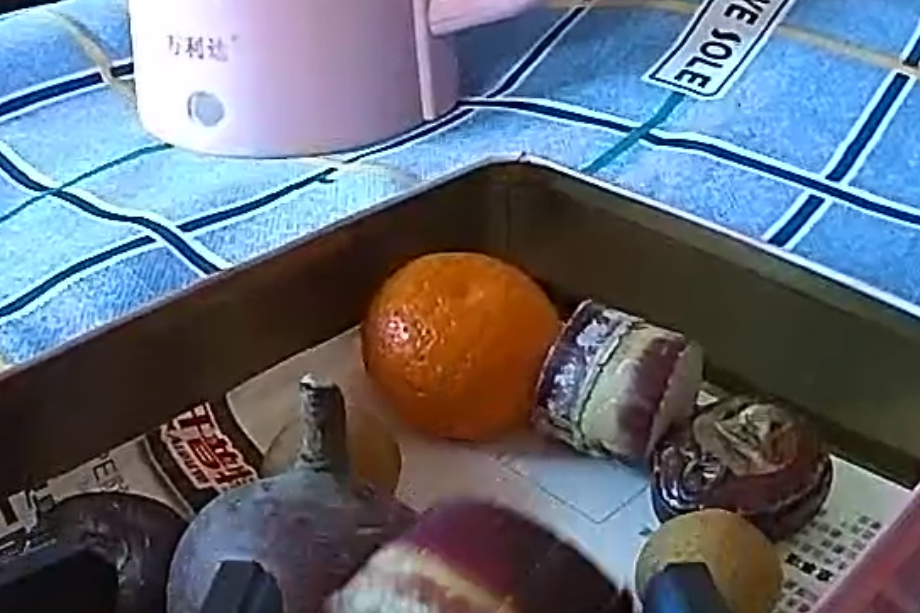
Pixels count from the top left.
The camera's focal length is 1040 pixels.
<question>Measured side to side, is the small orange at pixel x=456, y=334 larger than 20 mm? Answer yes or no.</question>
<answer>yes</answer>
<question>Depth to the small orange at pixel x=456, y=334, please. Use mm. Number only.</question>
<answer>232</answer>
